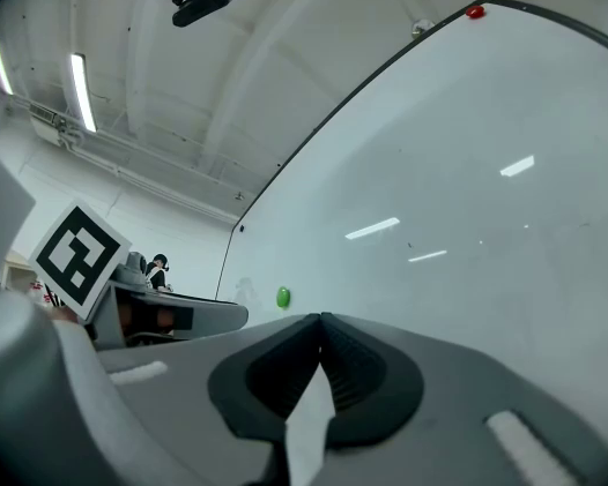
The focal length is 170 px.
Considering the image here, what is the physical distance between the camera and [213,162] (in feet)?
9.999

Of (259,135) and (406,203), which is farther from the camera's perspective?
(259,135)

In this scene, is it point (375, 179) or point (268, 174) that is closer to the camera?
point (375, 179)

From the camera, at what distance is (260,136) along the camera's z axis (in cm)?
249.3

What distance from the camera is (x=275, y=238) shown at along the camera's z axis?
34.1 centimetres

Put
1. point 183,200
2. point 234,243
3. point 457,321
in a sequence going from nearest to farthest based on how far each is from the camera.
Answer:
point 457,321
point 234,243
point 183,200

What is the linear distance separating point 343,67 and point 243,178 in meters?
2.752

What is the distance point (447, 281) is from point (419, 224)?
0.147 feet

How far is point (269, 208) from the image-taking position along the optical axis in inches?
17.26

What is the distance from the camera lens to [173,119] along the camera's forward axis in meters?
2.128

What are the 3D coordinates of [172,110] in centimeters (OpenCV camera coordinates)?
(-213.7, -201.7, 197.1)

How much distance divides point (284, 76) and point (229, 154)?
1.732 metres

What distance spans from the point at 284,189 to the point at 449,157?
327 millimetres

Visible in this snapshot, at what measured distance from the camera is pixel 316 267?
204mm

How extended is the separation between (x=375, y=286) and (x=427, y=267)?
0.144ft

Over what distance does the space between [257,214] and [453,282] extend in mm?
535

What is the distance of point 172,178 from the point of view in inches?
119.14

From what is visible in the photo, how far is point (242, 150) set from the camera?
9.138 feet

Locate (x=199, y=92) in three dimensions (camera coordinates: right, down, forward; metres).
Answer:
(-1.538, -2.055, 1.769)

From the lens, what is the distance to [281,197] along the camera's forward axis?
0.385 m

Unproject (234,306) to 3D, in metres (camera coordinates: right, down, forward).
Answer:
(-0.069, 0.063, 0.164)

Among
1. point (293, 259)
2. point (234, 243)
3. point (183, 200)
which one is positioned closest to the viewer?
point (293, 259)

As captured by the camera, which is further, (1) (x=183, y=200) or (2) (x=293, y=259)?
(1) (x=183, y=200)
